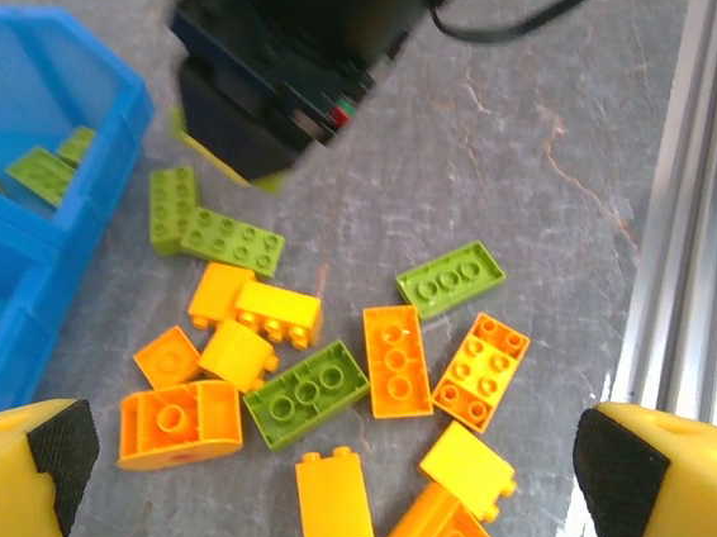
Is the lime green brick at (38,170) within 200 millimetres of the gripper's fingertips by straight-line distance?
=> No
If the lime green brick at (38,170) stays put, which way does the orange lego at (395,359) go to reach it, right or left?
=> left
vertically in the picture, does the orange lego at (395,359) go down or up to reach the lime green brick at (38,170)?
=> up
